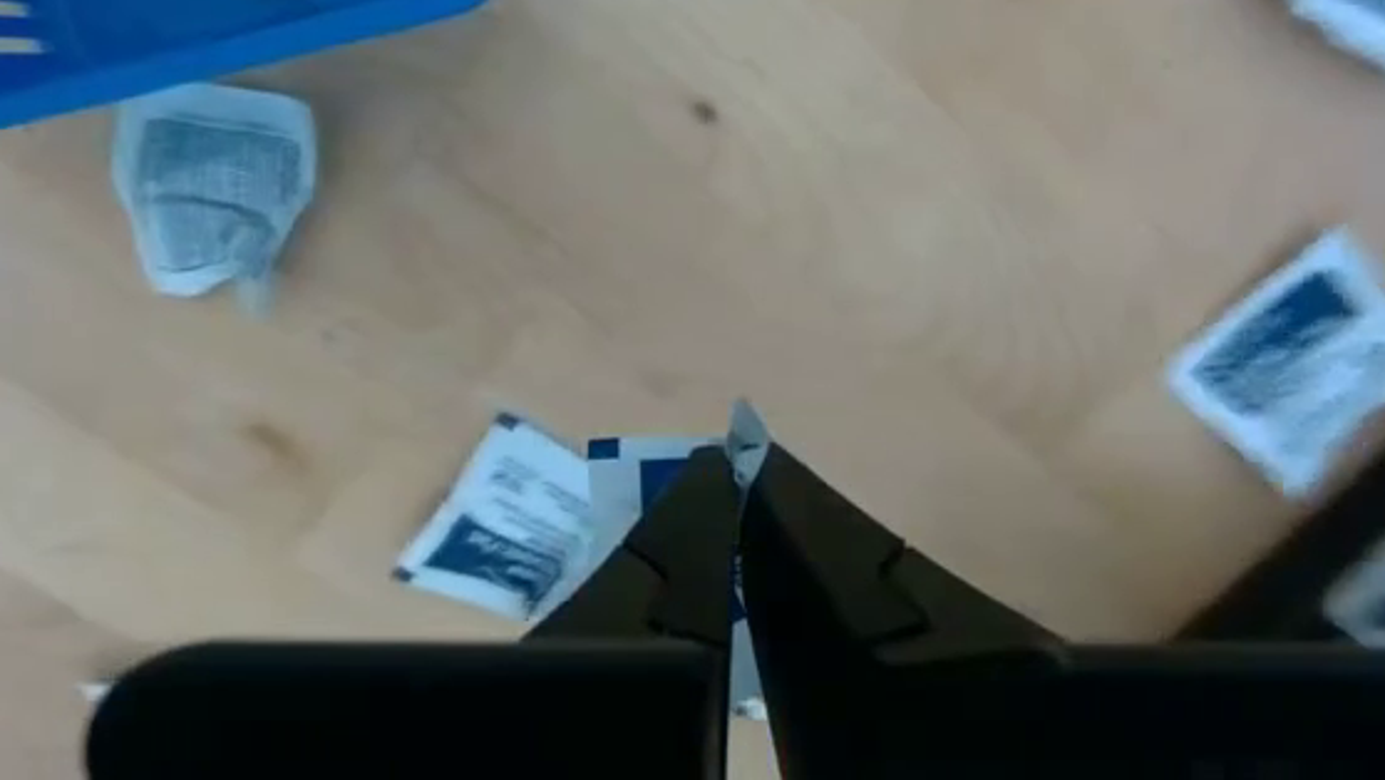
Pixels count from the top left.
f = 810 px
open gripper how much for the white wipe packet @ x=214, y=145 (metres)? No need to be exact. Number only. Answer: 0.04
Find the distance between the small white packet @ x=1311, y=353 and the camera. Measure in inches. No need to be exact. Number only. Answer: 8
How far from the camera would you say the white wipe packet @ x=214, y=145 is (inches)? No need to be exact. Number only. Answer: 7
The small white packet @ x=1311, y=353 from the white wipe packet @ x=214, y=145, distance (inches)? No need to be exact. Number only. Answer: 10
